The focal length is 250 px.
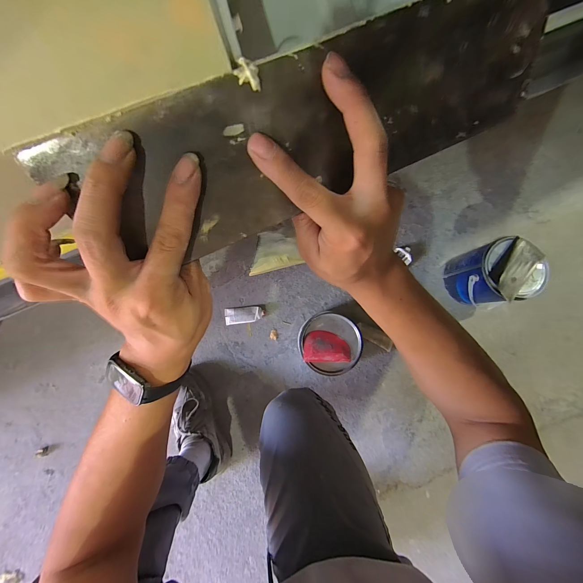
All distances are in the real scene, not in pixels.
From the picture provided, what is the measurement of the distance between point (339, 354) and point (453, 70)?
20.60 inches

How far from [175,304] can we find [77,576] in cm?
25.5

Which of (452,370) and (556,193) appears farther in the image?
(556,193)

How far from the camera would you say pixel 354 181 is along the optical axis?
0.172 meters

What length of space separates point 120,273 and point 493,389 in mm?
352

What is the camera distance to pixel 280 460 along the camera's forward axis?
1.334 ft

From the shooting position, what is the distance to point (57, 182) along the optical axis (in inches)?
5.08

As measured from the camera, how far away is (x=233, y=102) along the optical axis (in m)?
0.140

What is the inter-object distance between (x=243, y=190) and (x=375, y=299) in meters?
0.157

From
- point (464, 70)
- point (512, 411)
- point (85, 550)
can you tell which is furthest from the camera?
point (512, 411)

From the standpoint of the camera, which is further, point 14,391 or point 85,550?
point 14,391

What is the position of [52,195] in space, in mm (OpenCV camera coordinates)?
(-121, -49, 129)

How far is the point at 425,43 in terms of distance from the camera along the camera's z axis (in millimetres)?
158

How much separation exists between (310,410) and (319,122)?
1.364 ft

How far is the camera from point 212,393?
0.664 metres

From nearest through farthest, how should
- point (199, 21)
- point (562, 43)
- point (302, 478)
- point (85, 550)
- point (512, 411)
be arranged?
point (199, 21) < point (85, 550) < point (512, 411) < point (302, 478) < point (562, 43)

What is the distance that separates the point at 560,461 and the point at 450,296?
466mm

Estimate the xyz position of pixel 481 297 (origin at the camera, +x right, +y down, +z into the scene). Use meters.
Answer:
(0.460, 0.014, 0.618)

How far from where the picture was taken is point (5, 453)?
0.605 meters

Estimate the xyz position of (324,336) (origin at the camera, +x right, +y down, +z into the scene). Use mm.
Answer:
(78, 108, 606)

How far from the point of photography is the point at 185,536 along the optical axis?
0.611 m

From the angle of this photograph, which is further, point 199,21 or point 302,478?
point 302,478

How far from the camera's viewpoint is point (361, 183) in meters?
0.170
